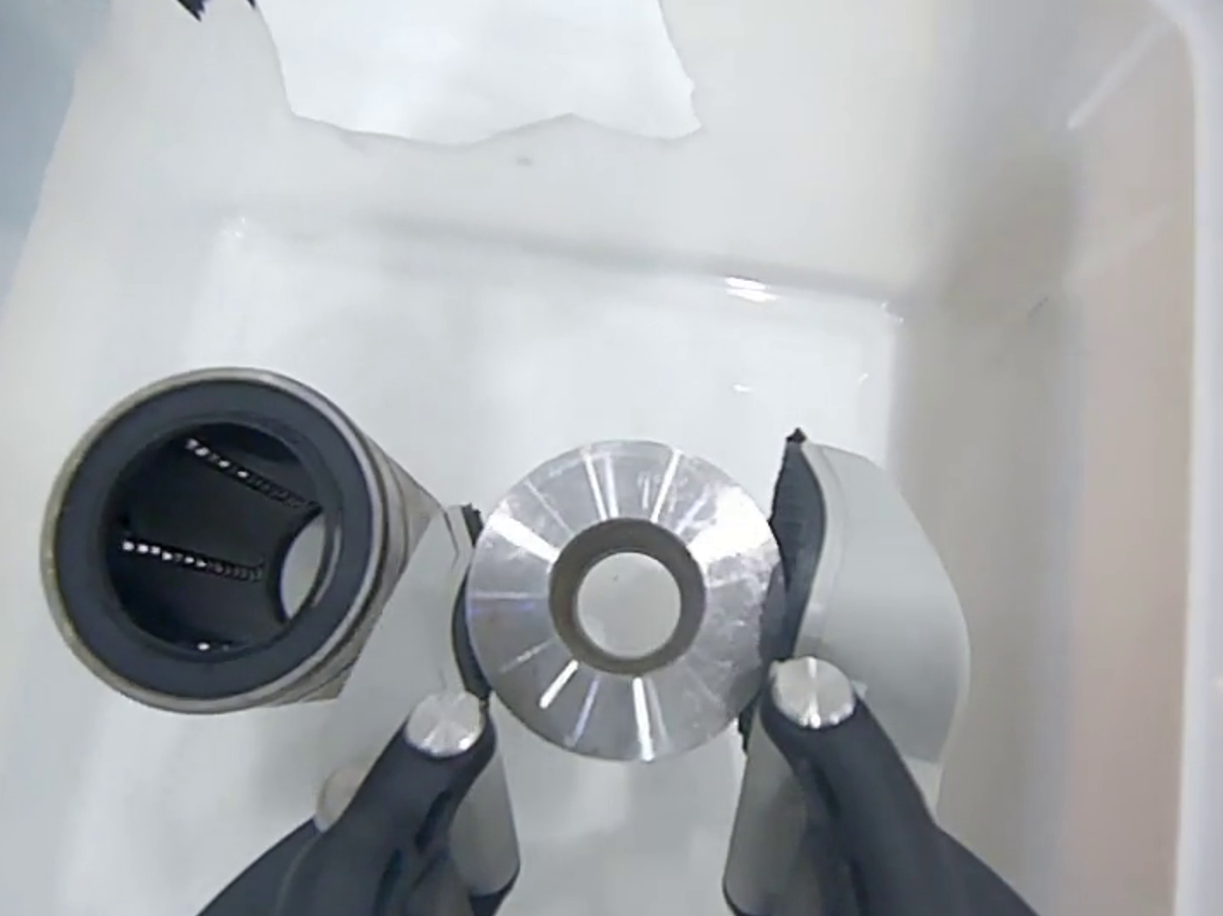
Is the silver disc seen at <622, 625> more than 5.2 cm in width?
nope
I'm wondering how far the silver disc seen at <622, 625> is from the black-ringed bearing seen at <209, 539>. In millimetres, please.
84
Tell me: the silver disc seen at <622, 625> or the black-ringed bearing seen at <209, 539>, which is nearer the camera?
silver disc
